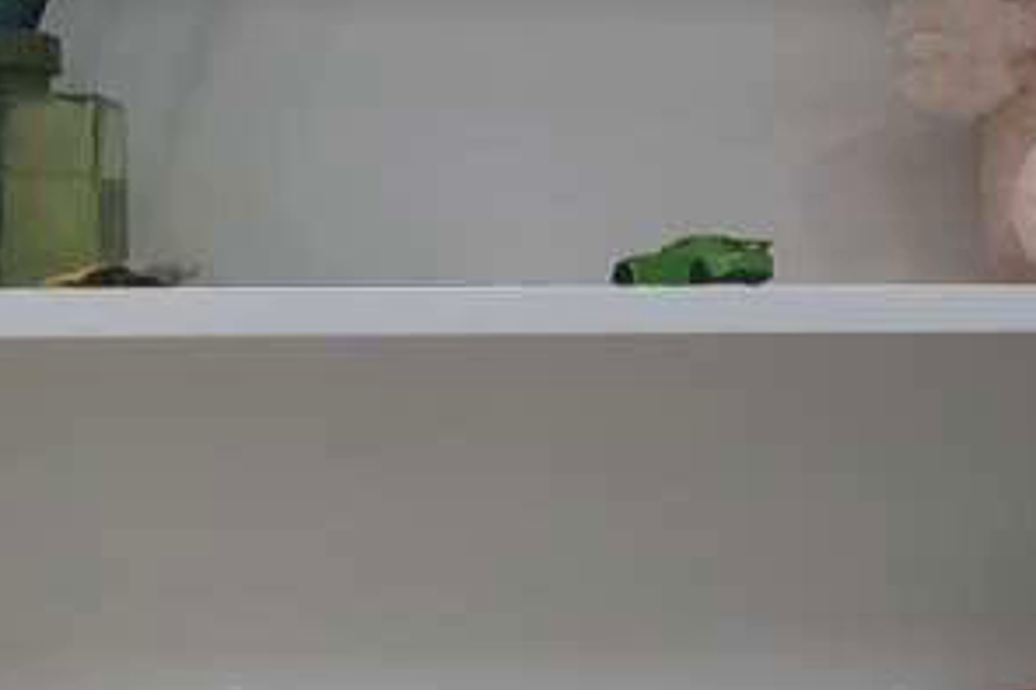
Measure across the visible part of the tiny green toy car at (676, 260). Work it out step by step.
Actual size ≈ 7.6 cm
Endpoints: (617, 260), (771, 260)
Apparent size = 771 − 617 = 154 px
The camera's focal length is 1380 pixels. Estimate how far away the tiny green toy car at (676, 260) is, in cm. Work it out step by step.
Distance = focal length × actual size / apparent size = 1380 × 7.6 / 154 = 68.1 cm
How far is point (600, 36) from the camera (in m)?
0.761
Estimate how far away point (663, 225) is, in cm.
77.1
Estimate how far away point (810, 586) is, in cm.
79.3
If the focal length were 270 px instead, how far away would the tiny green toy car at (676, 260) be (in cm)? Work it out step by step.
Distance = focal length × actual size / apparent size = 270 × 7.6 / 154 = 13.3 cm
